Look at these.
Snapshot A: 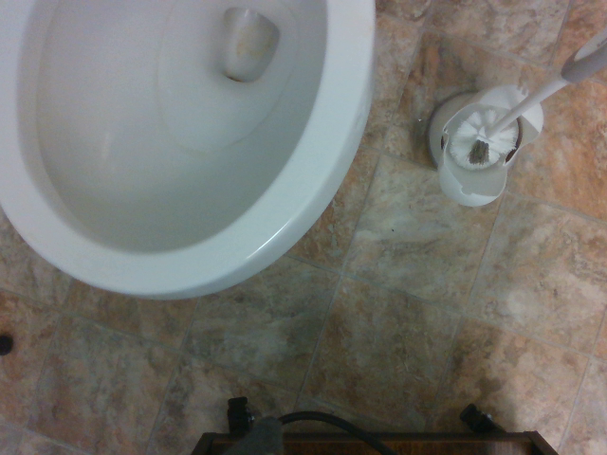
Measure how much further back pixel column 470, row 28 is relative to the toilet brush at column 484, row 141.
~0.117 m
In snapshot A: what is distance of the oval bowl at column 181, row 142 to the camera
~0.704 m
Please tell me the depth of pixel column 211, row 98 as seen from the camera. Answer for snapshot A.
~0.735 m
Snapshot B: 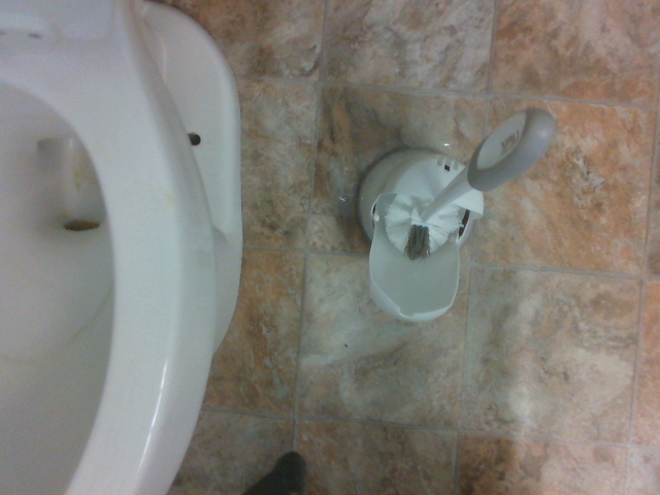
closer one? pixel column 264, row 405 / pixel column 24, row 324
pixel column 24, row 324
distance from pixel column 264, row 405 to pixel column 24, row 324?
~0.300 m
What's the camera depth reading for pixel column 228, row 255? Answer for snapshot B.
~0.727 m
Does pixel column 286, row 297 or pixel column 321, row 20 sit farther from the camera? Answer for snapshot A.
pixel column 286, row 297
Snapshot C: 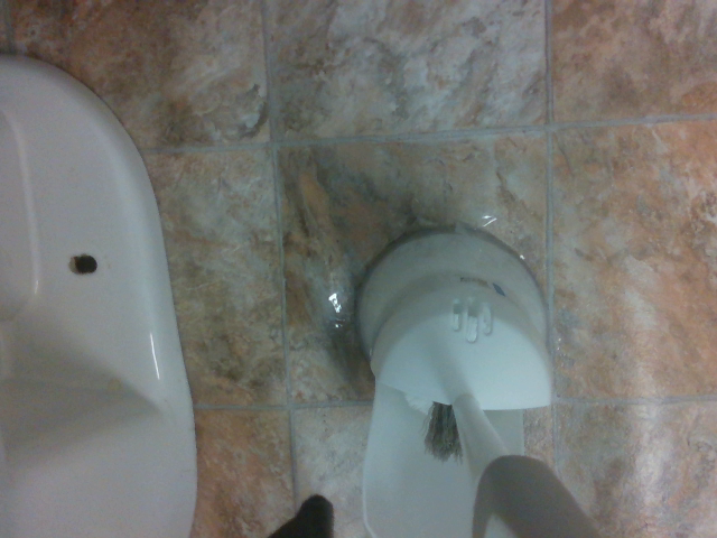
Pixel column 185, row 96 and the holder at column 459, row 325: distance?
~0.293 m
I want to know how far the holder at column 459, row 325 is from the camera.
~0.332 m
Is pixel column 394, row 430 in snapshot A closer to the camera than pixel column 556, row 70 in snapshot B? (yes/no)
no
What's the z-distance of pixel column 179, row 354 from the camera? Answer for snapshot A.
~0.906 m
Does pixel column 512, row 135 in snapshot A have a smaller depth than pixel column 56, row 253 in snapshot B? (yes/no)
no
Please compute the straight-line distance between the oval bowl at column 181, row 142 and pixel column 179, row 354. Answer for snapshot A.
~0.368 m
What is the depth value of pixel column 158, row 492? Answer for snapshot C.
~0.499 m
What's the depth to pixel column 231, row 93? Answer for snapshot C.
~0.503 m
